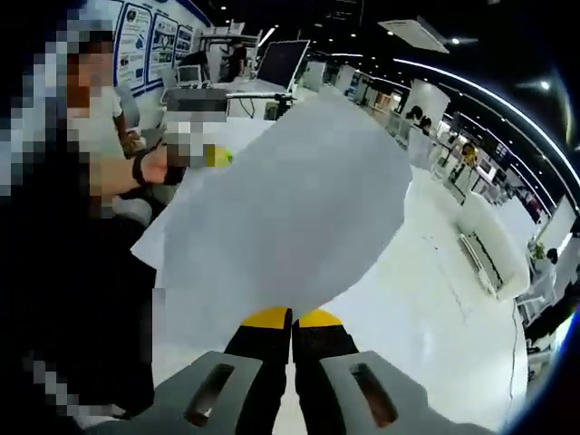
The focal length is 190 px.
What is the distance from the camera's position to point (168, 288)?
0.201 metres

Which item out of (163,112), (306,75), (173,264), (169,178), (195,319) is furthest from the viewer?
(306,75)

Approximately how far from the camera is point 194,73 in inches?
84.83

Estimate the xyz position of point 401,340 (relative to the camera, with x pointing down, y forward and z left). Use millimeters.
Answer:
(184, 212, -170)

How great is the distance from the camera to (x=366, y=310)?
244 millimetres

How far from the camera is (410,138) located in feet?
3.957

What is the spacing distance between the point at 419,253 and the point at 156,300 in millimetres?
497

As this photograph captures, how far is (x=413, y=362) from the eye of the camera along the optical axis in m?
0.185

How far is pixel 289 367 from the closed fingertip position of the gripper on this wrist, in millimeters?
123

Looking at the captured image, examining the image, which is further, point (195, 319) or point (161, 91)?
point (161, 91)

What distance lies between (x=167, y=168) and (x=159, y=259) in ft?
0.626

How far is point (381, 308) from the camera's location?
24.9cm

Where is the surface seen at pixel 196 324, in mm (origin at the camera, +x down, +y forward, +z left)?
(125, 182, 112)

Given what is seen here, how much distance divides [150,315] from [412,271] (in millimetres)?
445

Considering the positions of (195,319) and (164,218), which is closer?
(195,319)

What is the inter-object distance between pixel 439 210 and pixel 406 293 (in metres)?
0.464

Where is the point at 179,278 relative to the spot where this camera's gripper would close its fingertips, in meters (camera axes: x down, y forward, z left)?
(0.022, 0.084, 0.157)

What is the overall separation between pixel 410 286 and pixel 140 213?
64.6cm

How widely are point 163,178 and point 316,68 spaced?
12.871 ft

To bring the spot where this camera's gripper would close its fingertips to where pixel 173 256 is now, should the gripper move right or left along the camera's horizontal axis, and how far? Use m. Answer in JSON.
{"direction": "left", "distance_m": 0.174}

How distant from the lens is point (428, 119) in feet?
6.805

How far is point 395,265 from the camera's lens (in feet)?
1.042

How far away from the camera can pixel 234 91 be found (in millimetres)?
547

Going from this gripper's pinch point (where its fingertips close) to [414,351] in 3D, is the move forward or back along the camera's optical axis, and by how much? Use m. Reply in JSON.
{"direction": "forward", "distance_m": 0.071}

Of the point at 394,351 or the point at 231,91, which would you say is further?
the point at 231,91

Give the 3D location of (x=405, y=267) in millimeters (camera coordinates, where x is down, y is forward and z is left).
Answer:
(94, 319, -226)

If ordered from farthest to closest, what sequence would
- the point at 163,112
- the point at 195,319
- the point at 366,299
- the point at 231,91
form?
the point at 163,112 > the point at 231,91 > the point at 366,299 > the point at 195,319
